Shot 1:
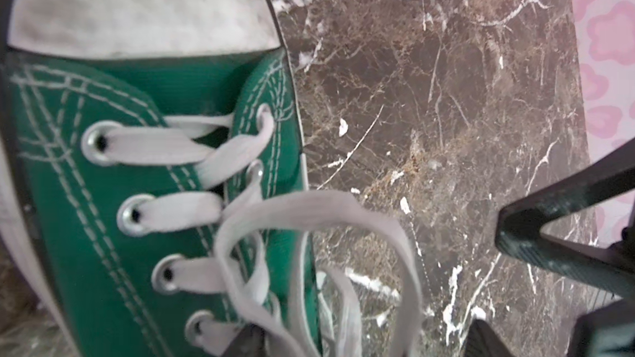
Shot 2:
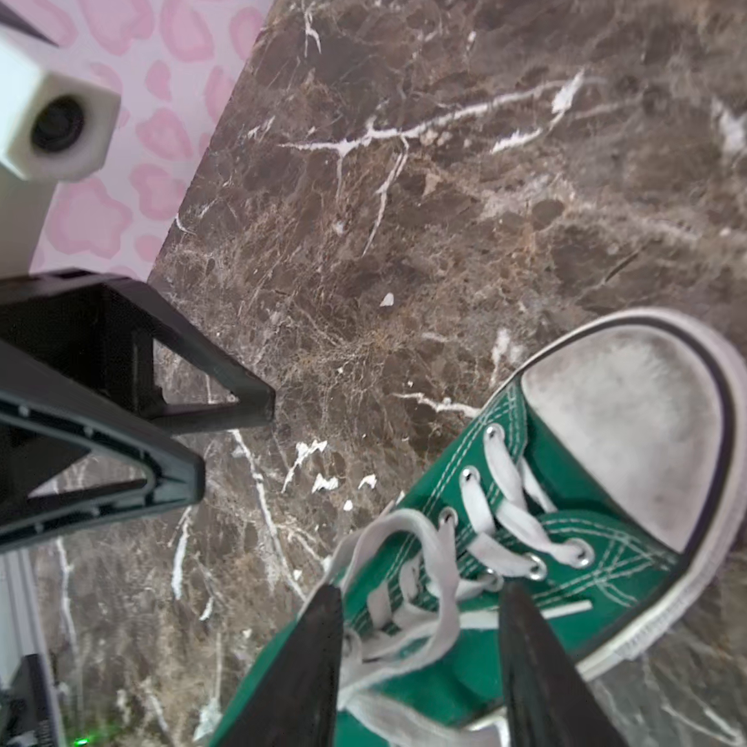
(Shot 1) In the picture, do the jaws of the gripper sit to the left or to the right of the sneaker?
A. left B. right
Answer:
B.
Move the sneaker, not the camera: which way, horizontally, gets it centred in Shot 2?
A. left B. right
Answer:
A.
